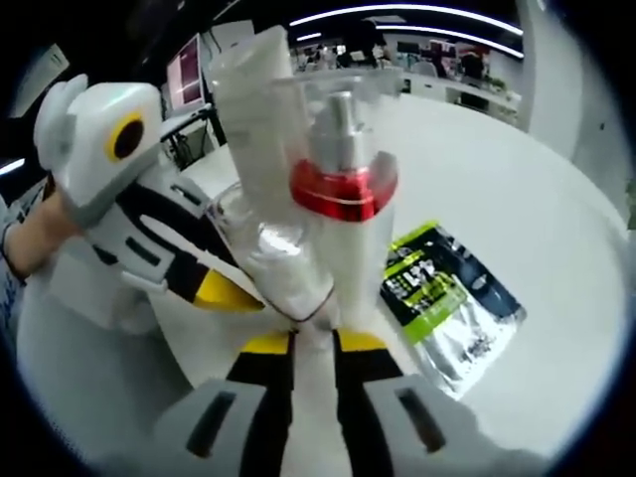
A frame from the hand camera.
Depth to the pump bottle located at (343, 199), please. A rough figure will do.
The depth is 66 millimeters.
Find which of pixel (206, 220) and pixel (409, 113) lies farther from the camera.
That's pixel (409, 113).
camera to pixel (185, 356) distance pls
A rough figure will do.
Somewhere near 148 millimeters.
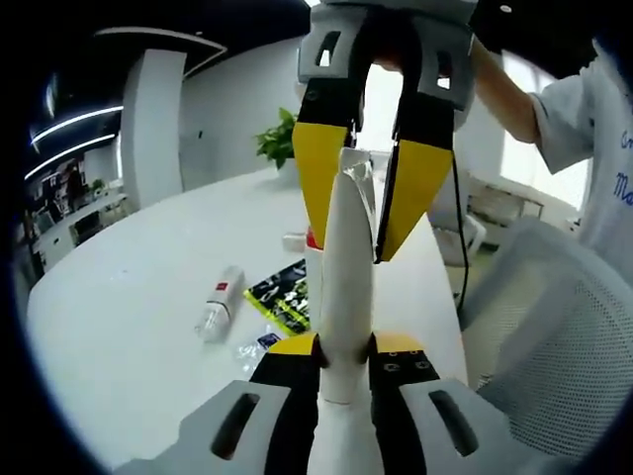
Depth to the small bottle located at (219, 307), please. A rough figure will do.
The depth is 207 millimeters.
Find which of the white tube located at (347, 267) and pixel (485, 155) lies farther from the camera.
That's pixel (485, 155).
camera to pixel (314, 96) distance pls
A rough figure will do.
Somewhere near 67 millimeters.
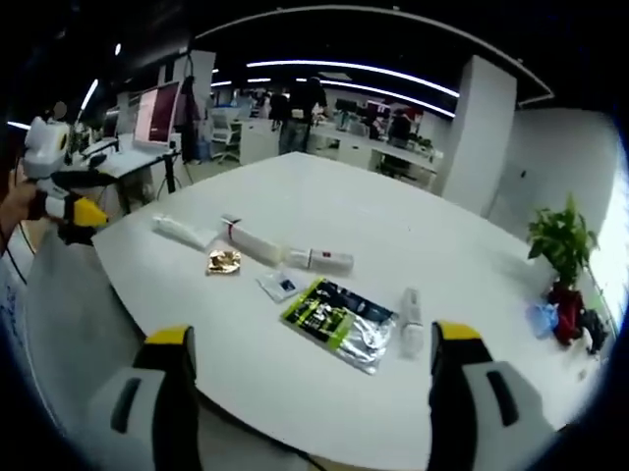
Depth to the gold sachet located at (225, 261), please. A rough figure will do.
The depth is 357 millimeters.
Find which of pixel (341, 68) and the red-banded tube located at (254, 243) lies farther from the camera.
That's pixel (341, 68).
camera to the white table located at (323, 392) distance pls
A rough figure will do.
Somewhere near 197 millimeters.
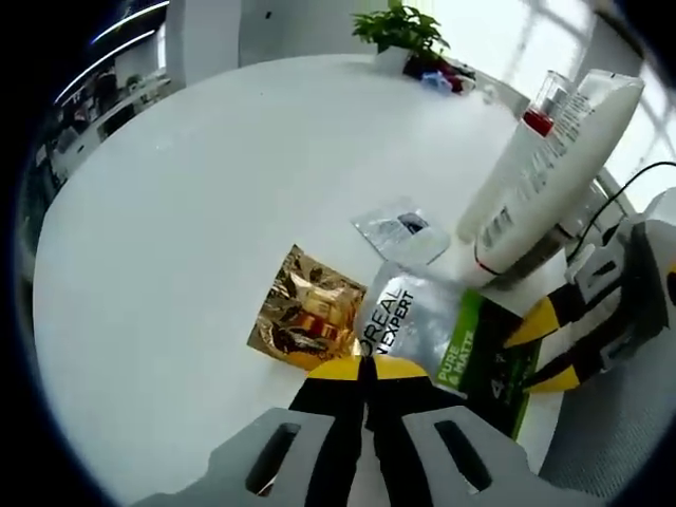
Depth to the silver-and-green pouch located at (423, 322), please. A rough figure will do.
The depth is 134 millimeters.
Find which of the counter located at (190, 211) and pixel (445, 180) lies farther from the camera.
That's pixel (445, 180).
camera to pixel (320, 369) distance pls
A rough figure will do.
Somewhere near 88 millimeters.
